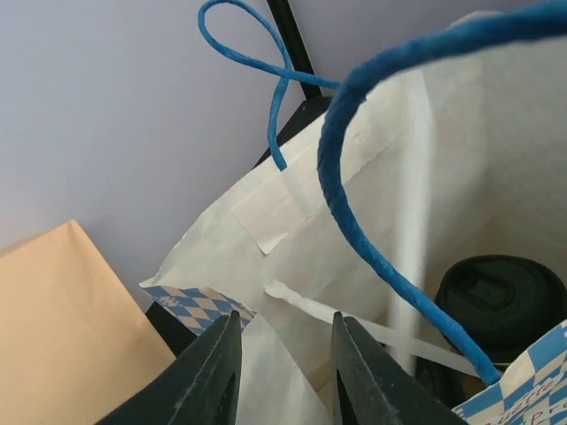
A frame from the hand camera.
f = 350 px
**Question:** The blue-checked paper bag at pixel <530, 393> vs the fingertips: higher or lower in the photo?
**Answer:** Lower.

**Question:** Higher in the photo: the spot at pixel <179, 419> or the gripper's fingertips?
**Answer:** The gripper's fingertips.

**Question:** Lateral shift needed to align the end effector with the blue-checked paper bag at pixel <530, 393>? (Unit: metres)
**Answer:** 0.072 metres to the right.

